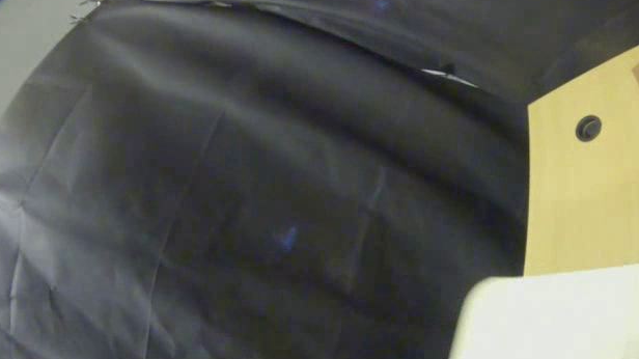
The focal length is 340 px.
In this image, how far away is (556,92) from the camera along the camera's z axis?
0.568 m

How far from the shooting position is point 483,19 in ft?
1.921

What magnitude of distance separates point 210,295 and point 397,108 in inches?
22.91

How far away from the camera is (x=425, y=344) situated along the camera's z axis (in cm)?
60.5

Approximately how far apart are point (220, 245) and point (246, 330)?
18.5 centimetres

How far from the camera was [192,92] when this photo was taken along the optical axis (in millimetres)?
701

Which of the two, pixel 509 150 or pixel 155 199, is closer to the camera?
pixel 155 199

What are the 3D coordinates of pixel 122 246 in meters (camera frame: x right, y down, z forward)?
(-0.396, 0.118, 0.582)

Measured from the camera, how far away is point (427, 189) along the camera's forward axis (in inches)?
27.71

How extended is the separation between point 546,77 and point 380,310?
70.5cm

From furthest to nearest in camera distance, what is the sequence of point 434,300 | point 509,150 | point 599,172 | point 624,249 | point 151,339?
1. point 509,150
2. point 434,300
3. point 151,339
4. point 599,172
5. point 624,249

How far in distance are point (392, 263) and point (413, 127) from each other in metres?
0.344

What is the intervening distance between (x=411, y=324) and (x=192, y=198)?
0.527 metres

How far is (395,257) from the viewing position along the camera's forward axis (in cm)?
65.6

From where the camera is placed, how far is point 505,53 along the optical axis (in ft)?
2.077

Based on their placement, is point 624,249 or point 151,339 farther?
point 151,339

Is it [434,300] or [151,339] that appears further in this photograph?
[434,300]

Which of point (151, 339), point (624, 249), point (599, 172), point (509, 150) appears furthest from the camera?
point (509, 150)

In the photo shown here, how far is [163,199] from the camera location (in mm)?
622

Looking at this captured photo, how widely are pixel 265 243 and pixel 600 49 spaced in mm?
825

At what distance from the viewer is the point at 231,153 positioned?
67.0 cm

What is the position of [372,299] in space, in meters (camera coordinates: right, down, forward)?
(0.100, 0.268, 0.621)

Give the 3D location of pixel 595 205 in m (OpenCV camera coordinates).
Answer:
(0.390, 0.020, 0.371)
